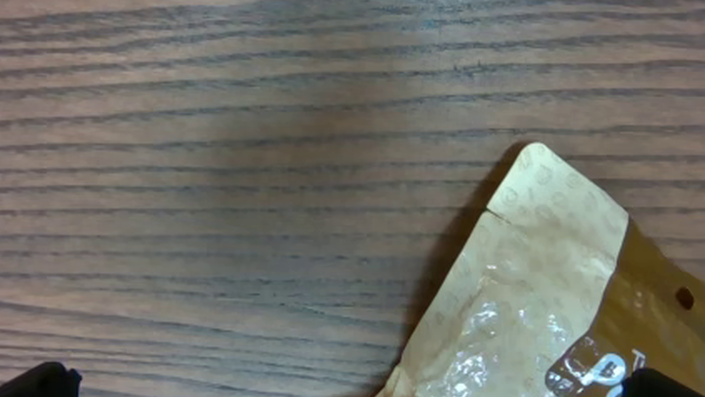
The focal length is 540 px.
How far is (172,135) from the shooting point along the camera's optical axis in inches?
6.88

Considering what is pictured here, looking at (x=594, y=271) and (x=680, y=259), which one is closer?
(x=594, y=271)

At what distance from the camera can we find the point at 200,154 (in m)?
0.18

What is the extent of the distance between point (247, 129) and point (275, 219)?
0.03 m

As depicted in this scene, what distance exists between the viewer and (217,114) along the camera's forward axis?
173 millimetres

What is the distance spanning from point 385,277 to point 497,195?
4.9cm

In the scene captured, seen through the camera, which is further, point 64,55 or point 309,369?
point 309,369

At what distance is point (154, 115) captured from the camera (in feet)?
0.57

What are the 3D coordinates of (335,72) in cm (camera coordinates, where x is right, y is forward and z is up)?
(-0.5, 17.0, 3.9)

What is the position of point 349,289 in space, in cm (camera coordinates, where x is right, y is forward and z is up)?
(-0.1, 18.8, -3.1)

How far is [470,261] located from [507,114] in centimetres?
4.9

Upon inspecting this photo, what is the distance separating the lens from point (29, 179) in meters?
0.18

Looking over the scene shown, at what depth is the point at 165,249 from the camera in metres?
0.18

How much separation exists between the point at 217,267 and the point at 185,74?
2.55 inches

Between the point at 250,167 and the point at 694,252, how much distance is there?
0.15 meters

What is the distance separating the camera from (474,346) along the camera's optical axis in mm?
163

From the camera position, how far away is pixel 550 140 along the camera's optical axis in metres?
0.17

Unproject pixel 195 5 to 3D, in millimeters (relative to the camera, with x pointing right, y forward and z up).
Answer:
(-48, 165, 59)

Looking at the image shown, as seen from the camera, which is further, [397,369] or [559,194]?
[397,369]

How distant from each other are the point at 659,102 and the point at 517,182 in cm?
5.6

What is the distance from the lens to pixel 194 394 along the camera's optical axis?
198mm
